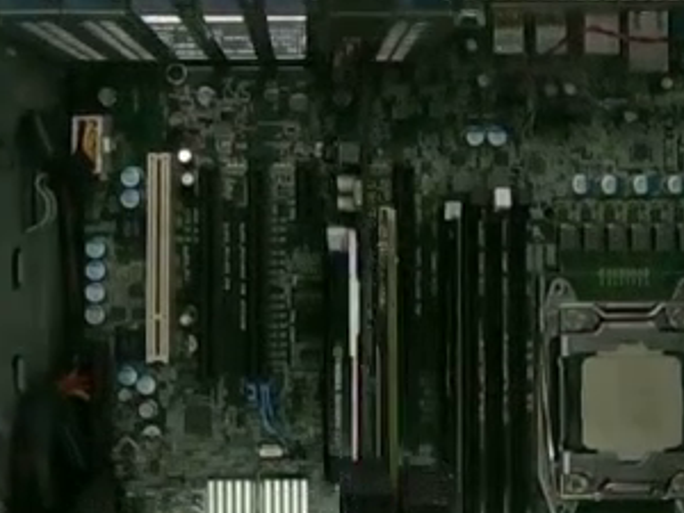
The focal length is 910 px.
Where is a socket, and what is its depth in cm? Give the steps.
Pixel: (623, 397)
Edges: (624, 301), (632, 497)
Apparent span = sqrt((632 - 624)**2 + (497 - 301)**2) = 196 px
True span ~ 8.2 cm
Depth = focal length * true span / apparent span = 910 * 8.2 / 196 = 38.1 cm
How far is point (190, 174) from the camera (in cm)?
37.7
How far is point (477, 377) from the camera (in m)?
0.38
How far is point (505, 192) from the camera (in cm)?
37.0
